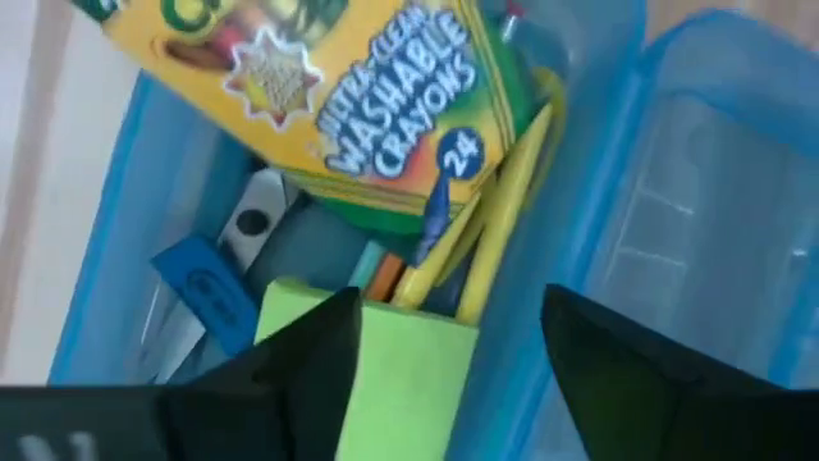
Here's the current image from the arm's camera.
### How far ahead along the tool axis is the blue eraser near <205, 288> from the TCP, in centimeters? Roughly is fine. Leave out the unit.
3

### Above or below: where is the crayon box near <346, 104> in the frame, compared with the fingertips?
above

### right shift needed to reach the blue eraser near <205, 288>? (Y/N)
N

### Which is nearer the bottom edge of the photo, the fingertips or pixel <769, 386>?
pixel <769, 386>

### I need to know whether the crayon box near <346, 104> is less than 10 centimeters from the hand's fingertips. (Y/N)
Y

